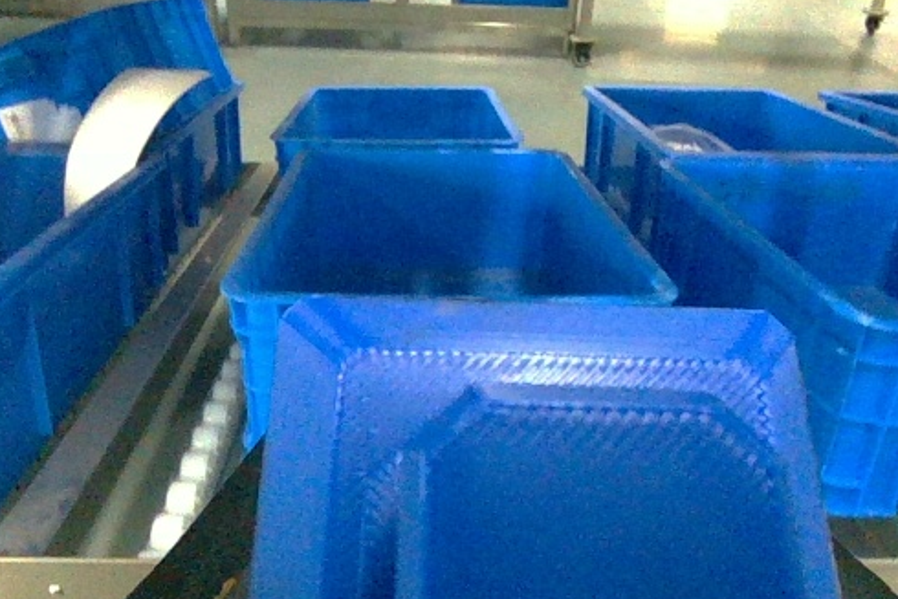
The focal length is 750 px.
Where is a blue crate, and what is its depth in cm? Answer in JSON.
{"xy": [638, 411], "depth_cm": 6.7}
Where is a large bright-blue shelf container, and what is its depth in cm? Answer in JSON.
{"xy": [875, 255], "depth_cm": 90.9}
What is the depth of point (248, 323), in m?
0.511
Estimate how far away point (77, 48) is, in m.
0.869
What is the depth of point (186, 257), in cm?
95.4
